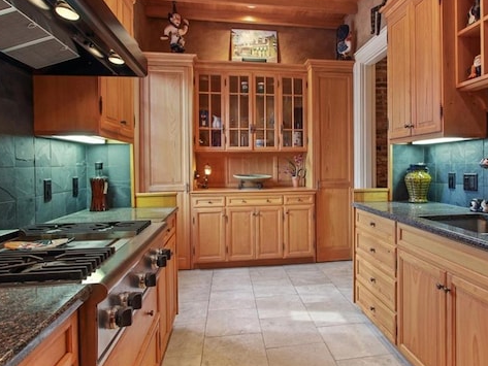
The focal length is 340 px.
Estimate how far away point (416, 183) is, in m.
2.609
